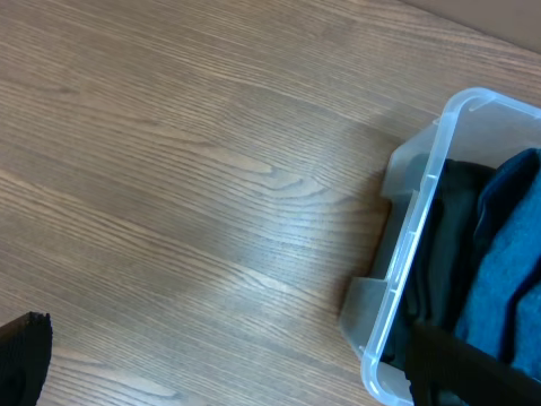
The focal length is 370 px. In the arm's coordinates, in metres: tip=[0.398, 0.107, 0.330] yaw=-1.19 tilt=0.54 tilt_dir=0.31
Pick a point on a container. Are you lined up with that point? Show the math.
Container: at (489, 126)
Going straight down, the gripper lands at: (214, 256)
Offset right in the picture ≈ 0.260 m
Offset up in the picture ≈ 0.130 m
Picture right, in the arm's axes = (cos(yaw), sin(yaw)) = (cos(-1.19), sin(-1.19)) = (0.372, -0.928)
Picture up, in the arm's axes = (-sin(yaw), cos(yaw)) = (0.928, 0.372)
Move = offset right × picture right + offset up × picture up = 0.260 × (0.372, -0.928) + 0.130 × (0.928, 0.372) = (0.217, -0.193) m
New position = tip + move = (0.398, 0.107) + (0.217, -0.193) = (0.615, -0.086) m
Length of the move = √(0.217² + (-0.193)²) = 0.290 m
Lined up (within 0.02 m)? 0.290 ≥ 0.02, so no
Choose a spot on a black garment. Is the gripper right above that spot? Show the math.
Black garment: at (442, 275)
Going straight down, the gripper lands at: (214, 256)
Offset right in the picture ≈ 0.199 m
Offset up in the picture ≈ -0.009 m
Picture right, in the arm's axes = (cos(yaw), sin(yaw)) = (cos(-1.19), sin(-1.19)) = (0.372, -0.928)
Picture up, in the arm's axes = (-sin(yaw), cos(yaw)) = (0.928, 0.372)
Move = offset right × picture right + offset up × picture up = 0.199 × (0.372, -0.928) + (-0.009) × (0.928, 0.372) = (0.066, -0.188) m
New position = tip + move = (0.398, 0.107) + (0.066, -0.188) = (0.464, -0.081) m
Length of the move = √(0.066² + (-0.188)²) = 0.199 m
Lined up (within 0.02 m)? 0.199 ≥ 0.02, so no
